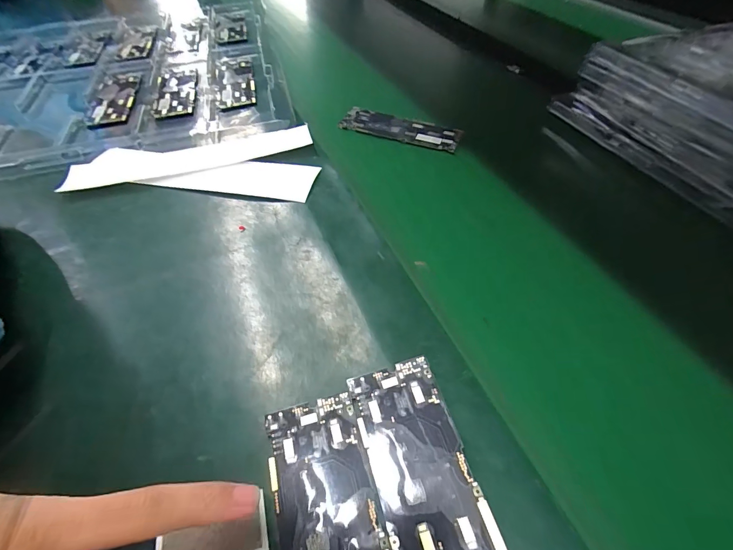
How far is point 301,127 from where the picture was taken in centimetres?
34.8

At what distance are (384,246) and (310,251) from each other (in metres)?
0.054

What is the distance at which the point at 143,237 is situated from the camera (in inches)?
10.42

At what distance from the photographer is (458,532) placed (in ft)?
0.482

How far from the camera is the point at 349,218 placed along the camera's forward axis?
27.1 centimetres

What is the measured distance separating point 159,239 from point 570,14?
0.644m

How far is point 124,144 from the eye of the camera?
0.331m

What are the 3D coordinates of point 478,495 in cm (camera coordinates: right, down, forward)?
(4.9, 9.7, 15.4)

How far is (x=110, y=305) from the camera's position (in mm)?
231

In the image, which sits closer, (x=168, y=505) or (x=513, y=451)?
(x=168, y=505)

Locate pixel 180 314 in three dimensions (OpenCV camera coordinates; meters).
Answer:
(-0.119, 0.025, 0.223)

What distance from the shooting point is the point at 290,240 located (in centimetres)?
26.1

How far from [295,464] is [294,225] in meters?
0.167

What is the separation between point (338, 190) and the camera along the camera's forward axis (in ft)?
0.958

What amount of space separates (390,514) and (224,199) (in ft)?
0.833

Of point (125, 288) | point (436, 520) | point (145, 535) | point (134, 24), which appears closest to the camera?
point (145, 535)

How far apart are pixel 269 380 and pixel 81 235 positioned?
198 mm

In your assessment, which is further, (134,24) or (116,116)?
(134,24)

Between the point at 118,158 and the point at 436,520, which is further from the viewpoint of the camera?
the point at 118,158

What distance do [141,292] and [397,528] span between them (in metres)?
0.210

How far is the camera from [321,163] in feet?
1.016

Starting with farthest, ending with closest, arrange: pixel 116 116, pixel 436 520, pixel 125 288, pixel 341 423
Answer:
pixel 116 116 → pixel 125 288 → pixel 341 423 → pixel 436 520

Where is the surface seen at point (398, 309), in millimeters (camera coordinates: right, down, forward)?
(20, 22, 218)
